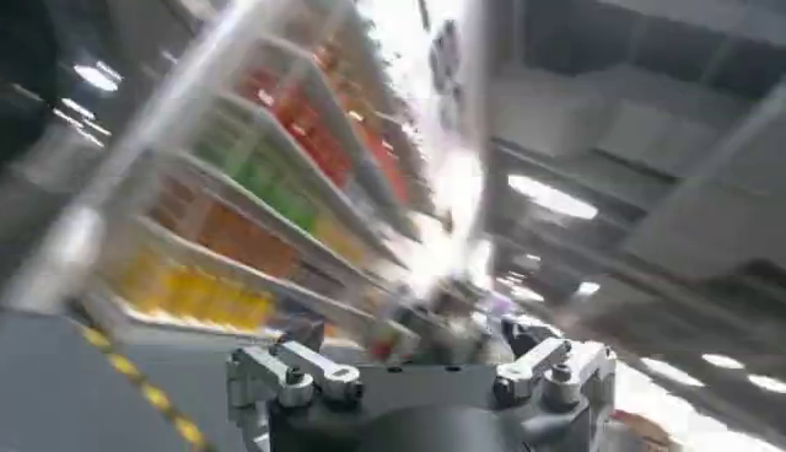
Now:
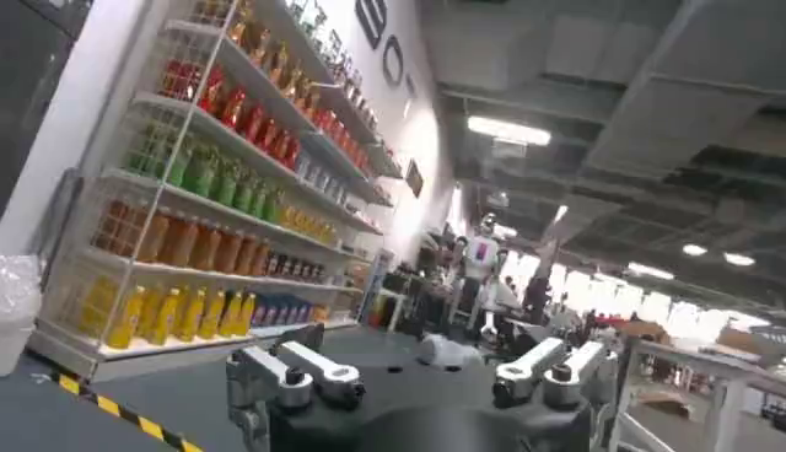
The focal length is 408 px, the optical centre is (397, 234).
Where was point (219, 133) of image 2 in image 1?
[282, 140]
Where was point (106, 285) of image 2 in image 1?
[151, 255]
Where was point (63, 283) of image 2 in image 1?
[114, 243]
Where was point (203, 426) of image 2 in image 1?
[198, 407]
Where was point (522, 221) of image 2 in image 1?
[546, 289]
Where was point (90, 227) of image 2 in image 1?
[151, 198]
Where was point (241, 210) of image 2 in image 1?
[283, 214]
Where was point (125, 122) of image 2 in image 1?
[205, 112]
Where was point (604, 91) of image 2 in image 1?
[655, 181]
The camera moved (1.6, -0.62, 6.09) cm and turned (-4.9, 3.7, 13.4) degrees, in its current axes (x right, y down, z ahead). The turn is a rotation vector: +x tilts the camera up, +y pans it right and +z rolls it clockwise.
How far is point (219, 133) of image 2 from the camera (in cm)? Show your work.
Match in image 1: (282, 140)
Lens distortion: small
With the camera's turn undone = (282, 140) rotated by (4.9, -3.7, -13.4) degrees = (227, 134)
Parallax in x = 227 - 219 = 8 px, too small to triangulate
Depth ≈ 166.5 cm
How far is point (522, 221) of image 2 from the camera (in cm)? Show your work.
Match in image 1: (546, 289)
Lens distortion: small
With the camera's turn undone = (546, 289) rotated by (4.9, -3.7, -13.4) degrees = (521, 221)
Parallax in x = 521 - 522 = -1 px, too small to triangulate
Depth ≈ 716.4 cm
